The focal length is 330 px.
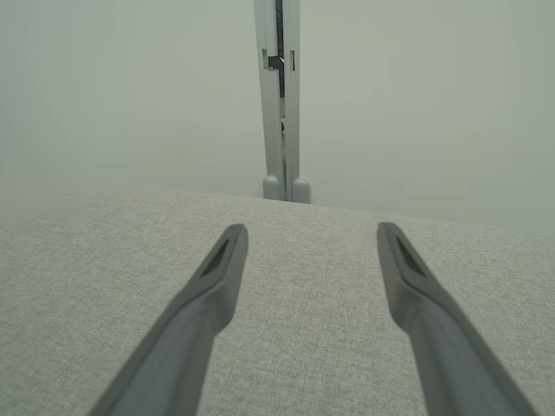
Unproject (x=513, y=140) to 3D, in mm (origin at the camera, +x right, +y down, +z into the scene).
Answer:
(427, -122, 560)

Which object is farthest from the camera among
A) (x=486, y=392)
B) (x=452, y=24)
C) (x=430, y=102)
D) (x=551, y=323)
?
(x=430, y=102)

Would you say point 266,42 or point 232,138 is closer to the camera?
point 266,42

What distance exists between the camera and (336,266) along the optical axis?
28.2cm

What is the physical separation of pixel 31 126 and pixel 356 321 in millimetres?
977

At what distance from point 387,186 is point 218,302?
0.642 m

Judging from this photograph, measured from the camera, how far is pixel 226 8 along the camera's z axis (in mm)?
595

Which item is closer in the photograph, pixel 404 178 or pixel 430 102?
pixel 430 102

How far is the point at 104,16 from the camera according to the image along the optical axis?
66.4 cm

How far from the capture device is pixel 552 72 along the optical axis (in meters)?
0.495

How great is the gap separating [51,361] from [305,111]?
56.1 cm

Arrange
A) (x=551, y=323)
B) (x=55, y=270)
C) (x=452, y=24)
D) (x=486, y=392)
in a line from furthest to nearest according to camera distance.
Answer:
(x=452, y=24) > (x=55, y=270) > (x=551, y=323) > (x=486, y=392)

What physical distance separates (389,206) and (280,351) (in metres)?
0.545

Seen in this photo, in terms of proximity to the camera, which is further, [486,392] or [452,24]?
[452,24]

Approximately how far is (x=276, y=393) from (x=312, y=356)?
0.105 feet

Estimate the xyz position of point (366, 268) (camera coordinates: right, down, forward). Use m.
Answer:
(0.077, 0.052, 0.278)

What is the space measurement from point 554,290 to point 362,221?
0.181 meters

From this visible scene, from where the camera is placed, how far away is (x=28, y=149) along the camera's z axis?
2.970ft

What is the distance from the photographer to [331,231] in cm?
34.0

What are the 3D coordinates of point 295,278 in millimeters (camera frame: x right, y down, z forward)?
(15, 58, 269)

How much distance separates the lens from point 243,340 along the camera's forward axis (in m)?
0.220

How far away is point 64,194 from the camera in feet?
1.397

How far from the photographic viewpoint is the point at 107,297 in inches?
10.23
